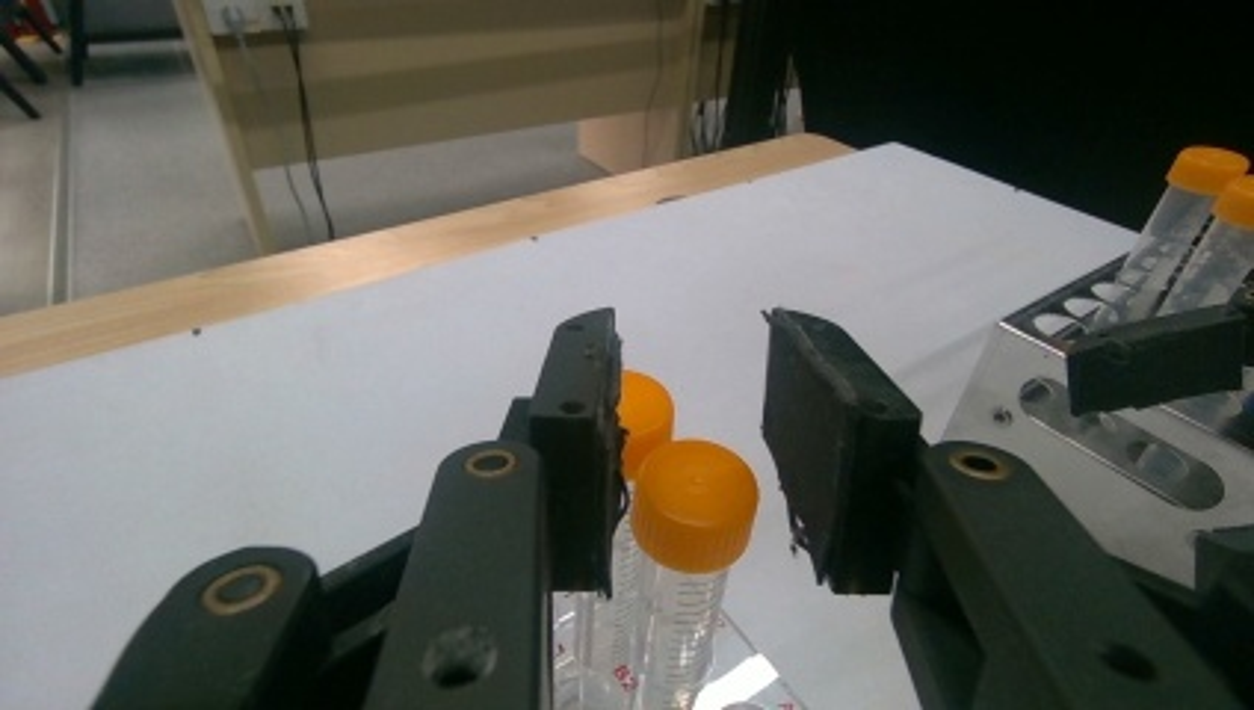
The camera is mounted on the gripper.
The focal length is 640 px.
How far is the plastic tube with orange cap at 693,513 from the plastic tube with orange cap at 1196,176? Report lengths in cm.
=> 25.6
